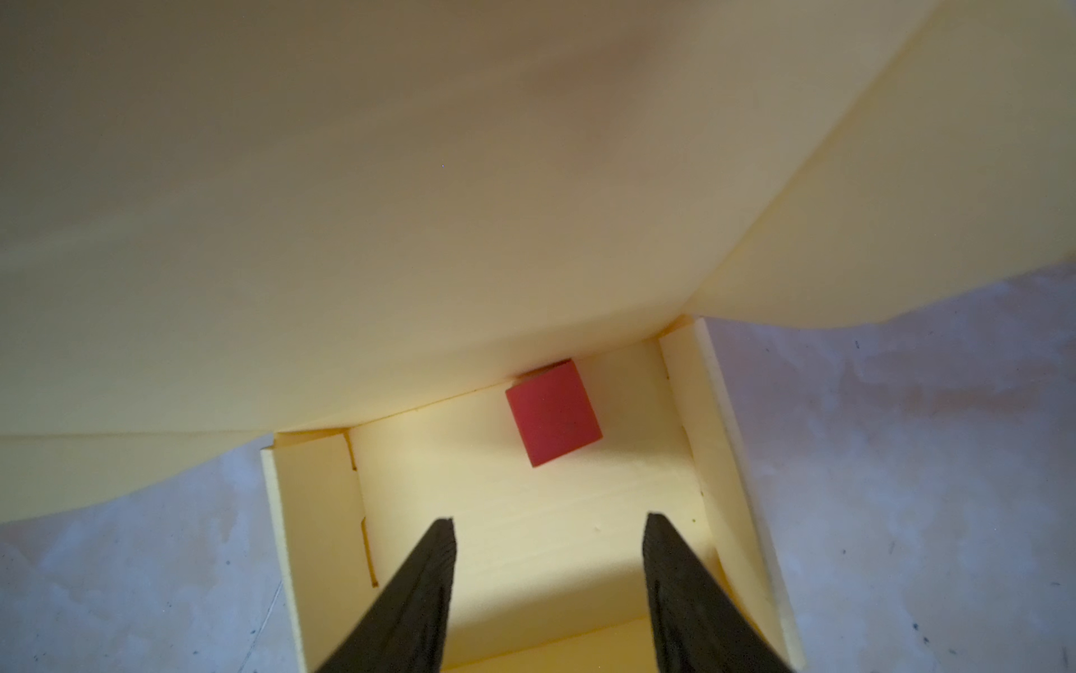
**Question:** Depth reading at the small red square located at (547, 400)? Roughly is fine.
**Answer:** 0.15 m

**Question:** Tell me how wide the small red square located at (547, 400) is. Roughly is fine.
**Answer:** 0.03 m

